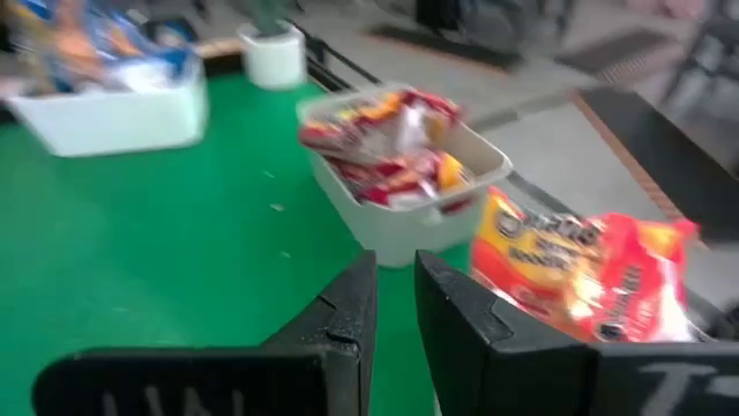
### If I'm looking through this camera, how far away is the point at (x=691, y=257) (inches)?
approx. 57.1 inches

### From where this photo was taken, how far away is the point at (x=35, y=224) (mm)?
approx. 376 millimetres

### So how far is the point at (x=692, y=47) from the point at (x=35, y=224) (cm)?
approx. 298.6 centimetres

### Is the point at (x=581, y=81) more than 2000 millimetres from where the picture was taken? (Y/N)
Y

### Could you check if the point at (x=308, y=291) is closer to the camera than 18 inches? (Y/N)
Y

